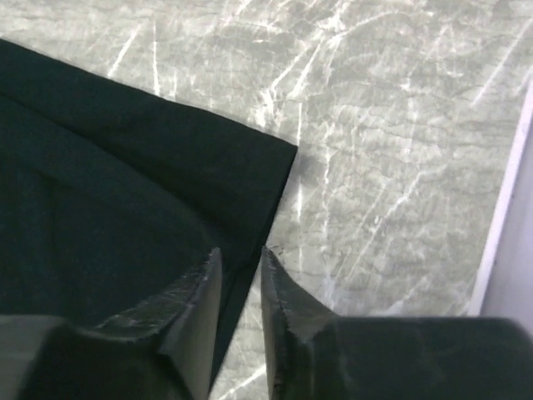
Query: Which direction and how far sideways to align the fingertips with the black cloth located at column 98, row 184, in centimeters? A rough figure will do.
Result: 8 centimetres to the left.
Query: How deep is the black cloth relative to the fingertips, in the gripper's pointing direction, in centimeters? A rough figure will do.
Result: ~6 centimetres.
